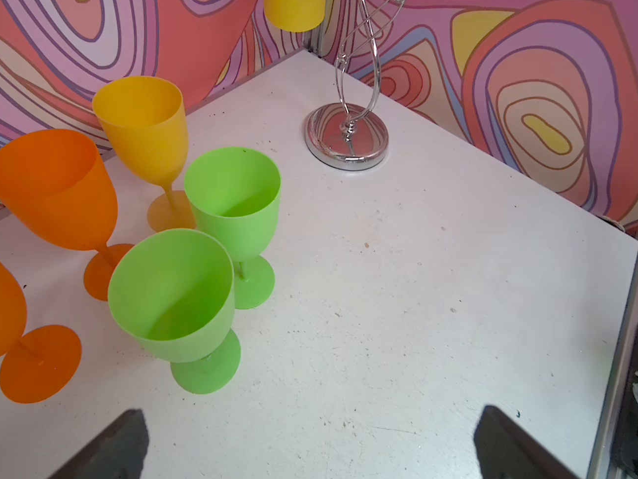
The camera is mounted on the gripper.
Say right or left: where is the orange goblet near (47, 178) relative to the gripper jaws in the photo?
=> left
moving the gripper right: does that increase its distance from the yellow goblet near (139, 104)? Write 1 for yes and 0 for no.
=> 1
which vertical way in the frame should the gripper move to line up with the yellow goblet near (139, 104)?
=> up
